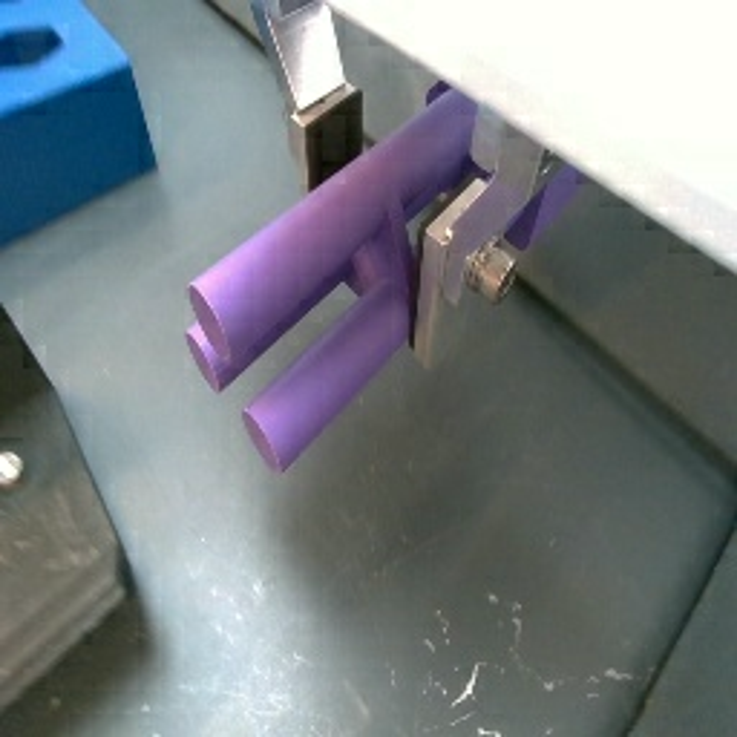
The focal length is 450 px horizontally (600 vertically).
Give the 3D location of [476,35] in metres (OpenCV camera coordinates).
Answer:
(0.018, -0.040, 0.071)

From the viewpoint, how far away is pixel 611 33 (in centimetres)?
5.8

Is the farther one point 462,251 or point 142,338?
point 142,338

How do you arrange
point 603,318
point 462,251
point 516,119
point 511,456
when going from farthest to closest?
point 603,318 → point 511,456 → point 462,251 → point 516,119

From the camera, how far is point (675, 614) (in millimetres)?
165

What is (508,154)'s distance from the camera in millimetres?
99

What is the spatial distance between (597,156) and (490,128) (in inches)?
1.56

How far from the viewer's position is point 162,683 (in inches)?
5.83

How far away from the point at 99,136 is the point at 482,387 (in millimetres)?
232

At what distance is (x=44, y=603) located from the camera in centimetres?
15.2

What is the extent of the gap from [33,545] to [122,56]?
0.646ft

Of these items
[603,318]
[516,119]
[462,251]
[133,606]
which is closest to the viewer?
[516,119]

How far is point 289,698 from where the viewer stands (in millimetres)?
147

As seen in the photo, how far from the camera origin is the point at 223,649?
154 mm

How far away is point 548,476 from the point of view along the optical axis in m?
0.189

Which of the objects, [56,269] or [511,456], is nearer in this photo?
[511,456]

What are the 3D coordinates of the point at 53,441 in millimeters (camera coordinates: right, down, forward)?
(-125, 22, 181)

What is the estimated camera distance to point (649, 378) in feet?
0.665

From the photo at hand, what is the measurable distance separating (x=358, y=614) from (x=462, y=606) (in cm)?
3.8

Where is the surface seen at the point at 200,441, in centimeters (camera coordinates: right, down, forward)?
(-6.8, 2.4, 19.1)

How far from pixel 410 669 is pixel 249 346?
0.343 feet

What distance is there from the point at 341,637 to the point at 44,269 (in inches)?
8.28

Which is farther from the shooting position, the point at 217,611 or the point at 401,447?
the point at 401,447
